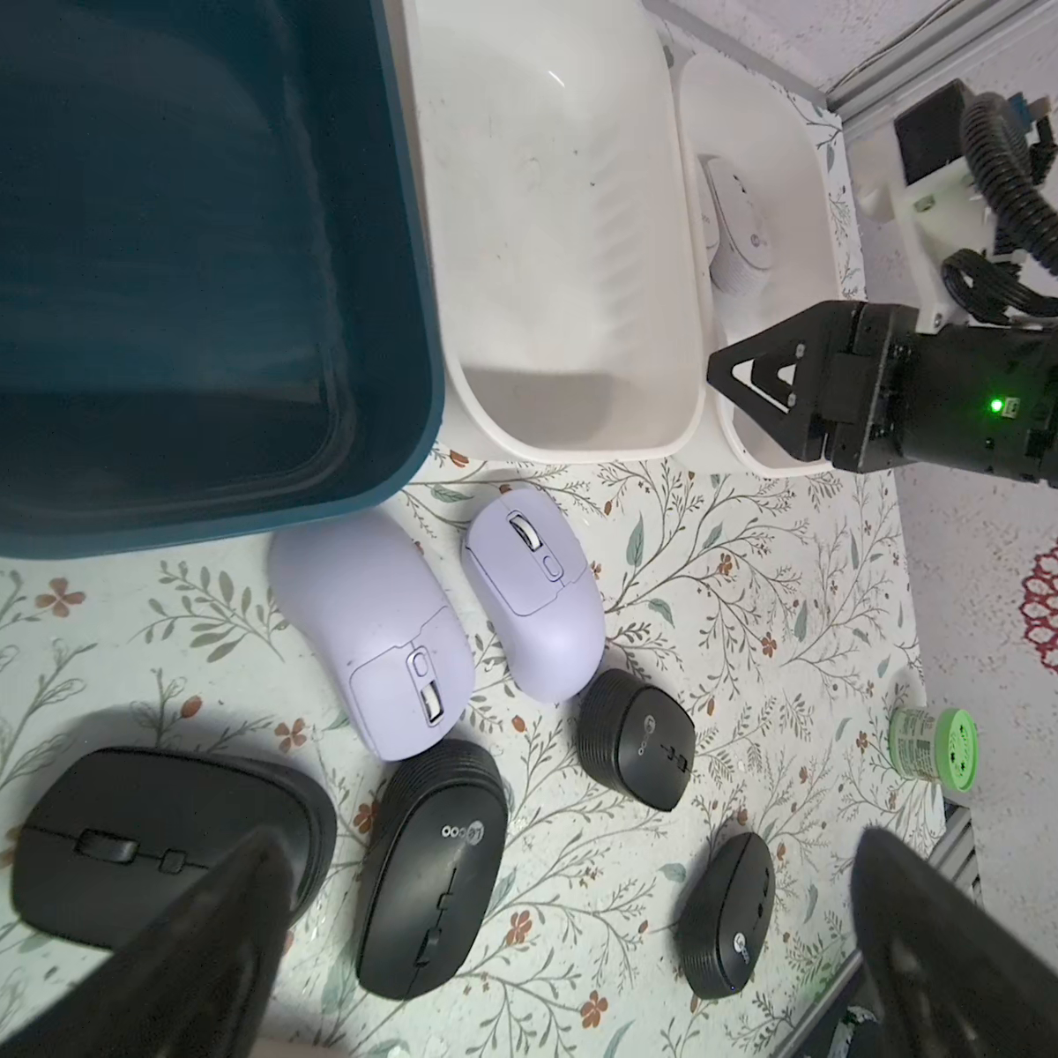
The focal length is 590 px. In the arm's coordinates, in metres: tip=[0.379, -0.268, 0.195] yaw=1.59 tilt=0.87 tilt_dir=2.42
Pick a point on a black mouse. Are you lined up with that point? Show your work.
Black mouse: pixel (85, 847)
Going straight down, the gripper lands at: (288, 706)
Offset right in the image ≈ -0.062 m
Offset up in the image ≈ -0.032 m
Image right, in the arm's axes = (cos(yaw), sin(yaw)) = (cos(1.59), sin(1.59)) = (-0.019, 1.000)
Image up, in the arm's axes = (-sin(yaw), cos(yaw)) = (-1.000, -0.019)
Move = offset right × image right + offset up × image up = -0.062 × (-0.019, 1.000) + (-0.032) × (-1.000, -0.019) = (0.033, -0.061) m
Target = tip + move = (0.379, -0.268) + (0.033, -0.061) = (0.412, -0.329) m
Length of the move = √(0.033² + (-0.061)²) = 0.069 m
Lined up (within 0.02 m)? 0.069 ≥ 0.02, so no
